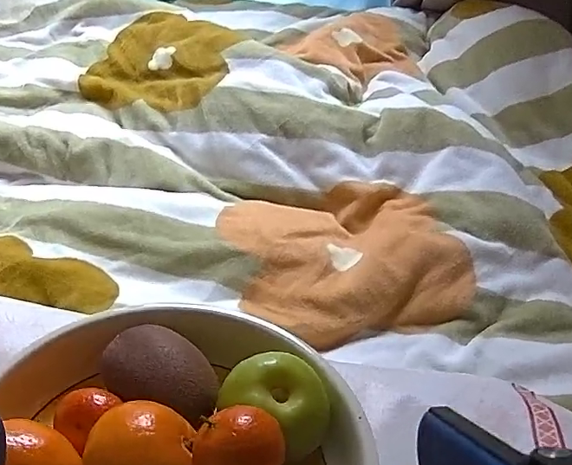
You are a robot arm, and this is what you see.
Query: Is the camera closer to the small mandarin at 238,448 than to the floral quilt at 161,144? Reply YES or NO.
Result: YES.
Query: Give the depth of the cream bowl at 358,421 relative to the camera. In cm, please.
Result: 29.0 centimeters.
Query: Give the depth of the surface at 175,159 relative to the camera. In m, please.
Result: 0.820 meters.
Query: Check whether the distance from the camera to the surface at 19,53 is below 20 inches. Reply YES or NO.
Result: NO.
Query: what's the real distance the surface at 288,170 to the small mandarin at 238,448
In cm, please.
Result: 57.2 centimeters.
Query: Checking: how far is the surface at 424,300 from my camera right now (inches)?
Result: 25.3 inches.
